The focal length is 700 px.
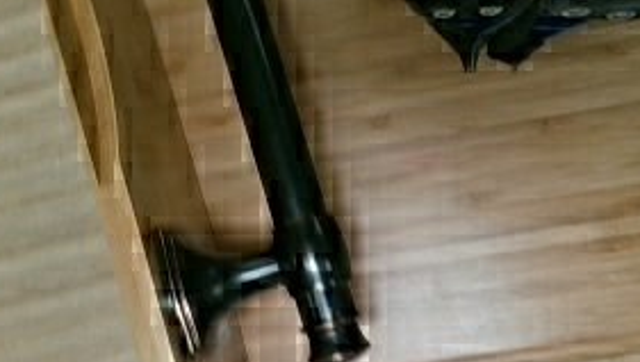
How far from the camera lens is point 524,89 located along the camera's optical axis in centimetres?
32.0

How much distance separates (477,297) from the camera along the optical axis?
0.32 meters

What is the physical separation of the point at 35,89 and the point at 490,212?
22.4 cm

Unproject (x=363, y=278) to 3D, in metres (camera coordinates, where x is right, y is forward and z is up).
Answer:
(0.020, 0.323, -0.045)

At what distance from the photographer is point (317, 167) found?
0.33 metres

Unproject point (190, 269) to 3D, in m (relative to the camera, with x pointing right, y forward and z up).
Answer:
(-0.047, 0.255, -0.032)

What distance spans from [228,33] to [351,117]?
7.6 cm

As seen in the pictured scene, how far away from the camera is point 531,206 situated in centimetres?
31.5

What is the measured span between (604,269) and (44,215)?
0.26 meters

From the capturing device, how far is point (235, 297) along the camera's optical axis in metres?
0.26

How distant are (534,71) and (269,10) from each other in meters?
0.13

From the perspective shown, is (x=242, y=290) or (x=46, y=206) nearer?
(x=242, y=290)

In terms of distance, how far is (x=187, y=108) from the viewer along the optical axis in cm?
34.2

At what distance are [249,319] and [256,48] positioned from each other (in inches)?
5.04

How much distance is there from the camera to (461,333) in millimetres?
315

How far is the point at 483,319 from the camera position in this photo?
1.029ft

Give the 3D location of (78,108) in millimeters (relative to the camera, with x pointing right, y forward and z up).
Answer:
(-85, 252, 26)

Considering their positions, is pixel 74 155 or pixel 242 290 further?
pixel 74 155

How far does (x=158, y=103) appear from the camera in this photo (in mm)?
316

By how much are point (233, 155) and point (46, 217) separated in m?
0.09
